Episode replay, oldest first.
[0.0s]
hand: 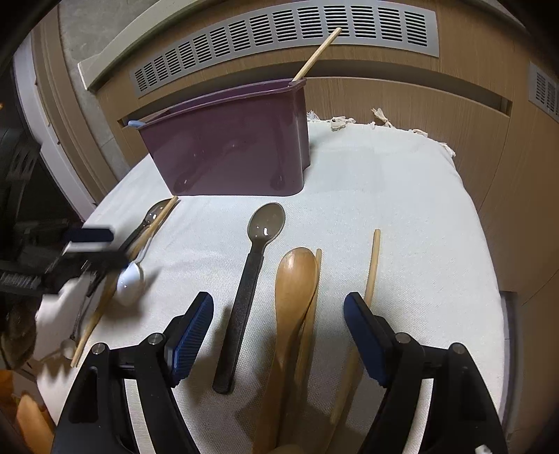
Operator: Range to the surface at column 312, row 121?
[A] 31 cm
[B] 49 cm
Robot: [A]
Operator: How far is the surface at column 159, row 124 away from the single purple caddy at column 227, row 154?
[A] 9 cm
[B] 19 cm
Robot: [A]
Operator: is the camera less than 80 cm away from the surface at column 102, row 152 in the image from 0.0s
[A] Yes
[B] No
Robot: [A]
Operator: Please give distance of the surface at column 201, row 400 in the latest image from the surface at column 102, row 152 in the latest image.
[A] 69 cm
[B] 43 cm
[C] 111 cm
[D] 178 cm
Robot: [A]
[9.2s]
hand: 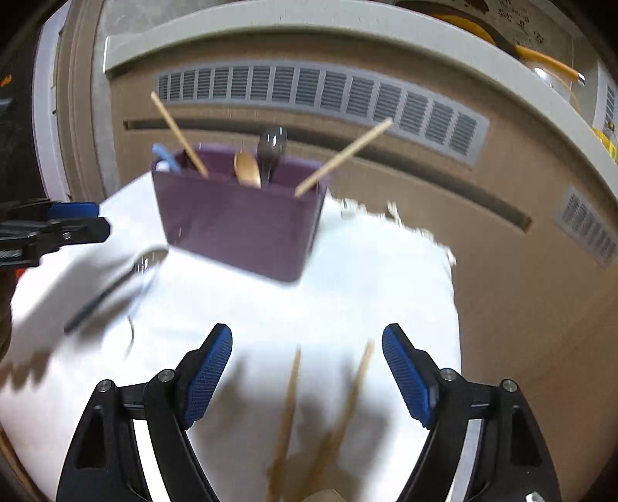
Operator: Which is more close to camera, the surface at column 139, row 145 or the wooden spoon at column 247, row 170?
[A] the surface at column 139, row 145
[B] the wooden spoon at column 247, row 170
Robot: [B]
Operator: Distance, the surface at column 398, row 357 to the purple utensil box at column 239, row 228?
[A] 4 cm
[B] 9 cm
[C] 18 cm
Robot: [C]
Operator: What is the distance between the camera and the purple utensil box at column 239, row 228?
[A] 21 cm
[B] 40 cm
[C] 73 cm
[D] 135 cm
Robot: [A]
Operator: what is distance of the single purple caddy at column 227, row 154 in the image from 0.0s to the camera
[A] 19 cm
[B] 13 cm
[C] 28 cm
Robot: [A]
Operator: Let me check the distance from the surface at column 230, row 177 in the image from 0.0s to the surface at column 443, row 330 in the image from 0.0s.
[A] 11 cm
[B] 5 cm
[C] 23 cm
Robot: [C]
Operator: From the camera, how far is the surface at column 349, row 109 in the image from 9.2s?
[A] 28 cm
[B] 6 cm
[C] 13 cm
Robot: [A]
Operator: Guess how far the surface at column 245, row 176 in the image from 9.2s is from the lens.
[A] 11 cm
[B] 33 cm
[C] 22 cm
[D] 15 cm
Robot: [C]
